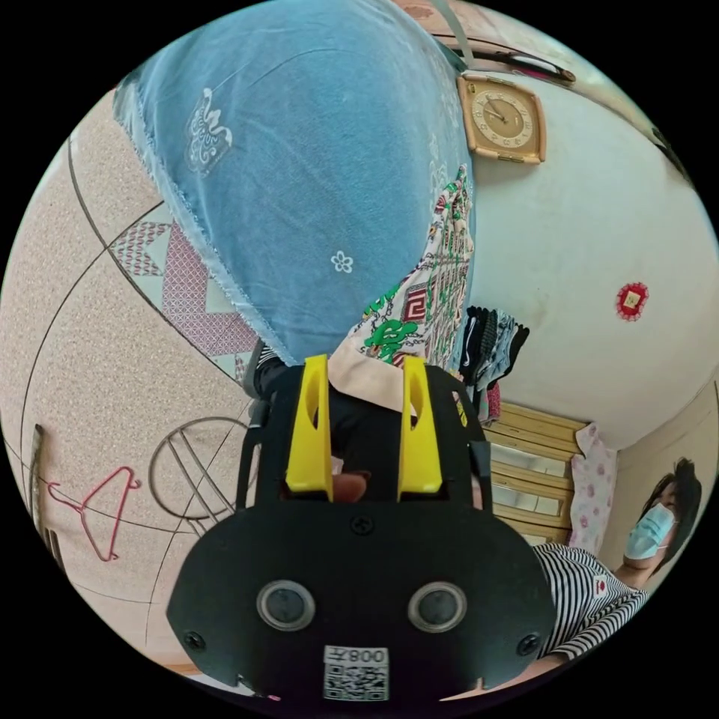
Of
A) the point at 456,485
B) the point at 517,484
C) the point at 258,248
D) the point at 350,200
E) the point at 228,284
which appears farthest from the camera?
the point at 517,484

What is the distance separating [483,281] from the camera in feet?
3.446

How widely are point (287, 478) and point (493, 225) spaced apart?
121.1 centimetres

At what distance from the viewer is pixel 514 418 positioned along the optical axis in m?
1.680

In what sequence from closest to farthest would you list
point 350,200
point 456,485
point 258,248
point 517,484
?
point 456,485
point 350,200
point 258,248
point 517,484

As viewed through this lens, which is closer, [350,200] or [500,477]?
[350,200]

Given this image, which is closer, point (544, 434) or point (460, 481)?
point (460, 481)

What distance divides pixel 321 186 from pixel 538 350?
1698 mm

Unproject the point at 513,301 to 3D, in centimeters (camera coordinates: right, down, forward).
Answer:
(91.8, -38.0, 104.7)

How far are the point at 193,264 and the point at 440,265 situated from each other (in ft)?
1.803

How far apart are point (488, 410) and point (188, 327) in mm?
1847

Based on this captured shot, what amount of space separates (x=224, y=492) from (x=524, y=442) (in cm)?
226.7

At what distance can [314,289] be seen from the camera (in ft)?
0.711

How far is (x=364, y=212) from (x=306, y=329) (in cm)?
19.4

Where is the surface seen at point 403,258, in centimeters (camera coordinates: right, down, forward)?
(3.7, -9.5, 17.4)

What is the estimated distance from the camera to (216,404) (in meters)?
0.541

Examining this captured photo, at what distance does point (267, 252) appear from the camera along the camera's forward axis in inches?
7.69

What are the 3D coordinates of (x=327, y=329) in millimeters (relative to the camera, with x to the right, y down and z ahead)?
(-47, -46, 277)

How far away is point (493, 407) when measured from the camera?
1455 mm

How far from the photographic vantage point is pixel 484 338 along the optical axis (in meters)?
1.027

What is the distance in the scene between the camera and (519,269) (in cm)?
87.7

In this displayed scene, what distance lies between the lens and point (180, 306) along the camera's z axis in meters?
0.388

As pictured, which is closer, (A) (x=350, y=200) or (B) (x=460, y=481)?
(B) (x=460, y=481)
